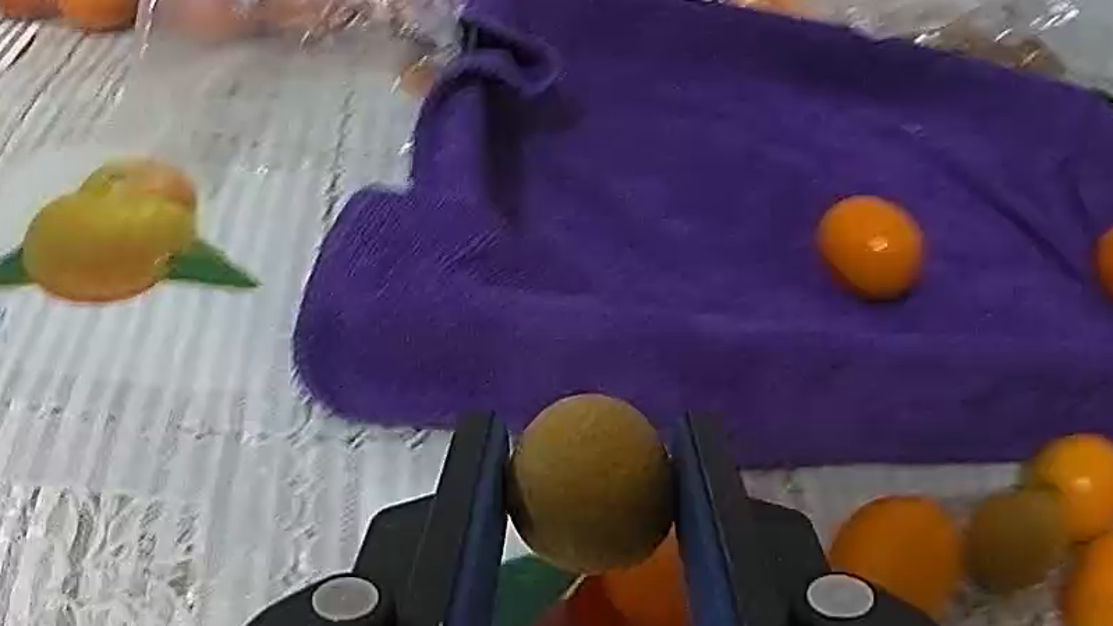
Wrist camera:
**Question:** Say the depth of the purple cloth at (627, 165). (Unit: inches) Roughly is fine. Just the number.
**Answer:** 12

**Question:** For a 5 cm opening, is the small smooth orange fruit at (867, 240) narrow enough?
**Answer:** yes

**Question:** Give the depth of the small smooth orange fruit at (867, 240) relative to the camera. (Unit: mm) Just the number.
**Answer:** 262

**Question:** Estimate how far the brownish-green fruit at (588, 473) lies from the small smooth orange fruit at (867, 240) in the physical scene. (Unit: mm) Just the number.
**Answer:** 180

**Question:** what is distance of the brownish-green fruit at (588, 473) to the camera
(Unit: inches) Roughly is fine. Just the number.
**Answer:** 4

